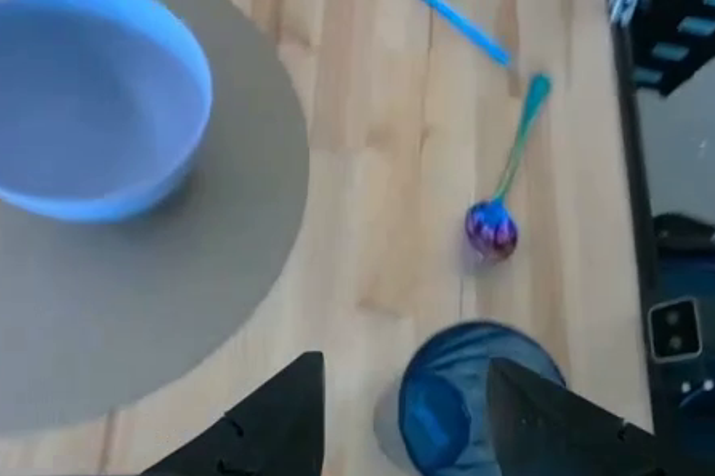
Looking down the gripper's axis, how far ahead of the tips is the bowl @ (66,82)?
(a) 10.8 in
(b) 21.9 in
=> a
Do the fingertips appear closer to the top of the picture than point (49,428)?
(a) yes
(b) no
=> a
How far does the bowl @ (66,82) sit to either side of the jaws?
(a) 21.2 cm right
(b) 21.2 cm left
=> b
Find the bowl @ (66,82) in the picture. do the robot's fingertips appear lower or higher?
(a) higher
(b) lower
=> b
